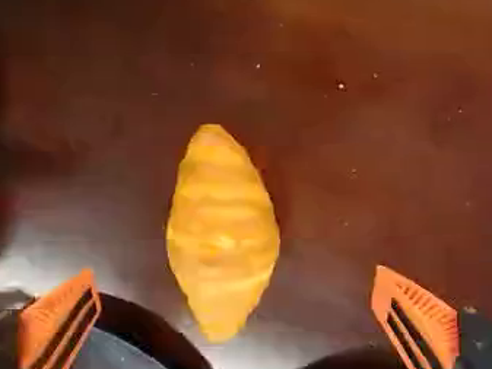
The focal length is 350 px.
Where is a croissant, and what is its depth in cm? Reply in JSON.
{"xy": [224, 237], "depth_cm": 18.7}
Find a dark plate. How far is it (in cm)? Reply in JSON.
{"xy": [110, 363], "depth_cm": 28.8}
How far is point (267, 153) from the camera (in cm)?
21.1
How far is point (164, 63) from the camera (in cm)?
20.6
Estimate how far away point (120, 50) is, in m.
0.209
